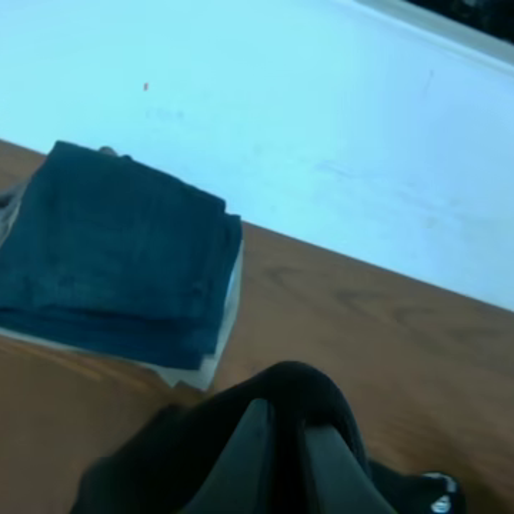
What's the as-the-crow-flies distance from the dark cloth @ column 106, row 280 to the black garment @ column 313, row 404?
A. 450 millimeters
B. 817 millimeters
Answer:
A
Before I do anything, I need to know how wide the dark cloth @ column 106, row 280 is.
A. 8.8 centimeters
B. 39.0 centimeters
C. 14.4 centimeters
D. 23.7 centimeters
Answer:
D
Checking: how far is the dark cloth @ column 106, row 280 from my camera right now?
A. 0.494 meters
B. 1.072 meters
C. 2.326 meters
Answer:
A
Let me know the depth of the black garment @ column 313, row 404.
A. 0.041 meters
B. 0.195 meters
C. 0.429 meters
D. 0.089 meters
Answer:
D
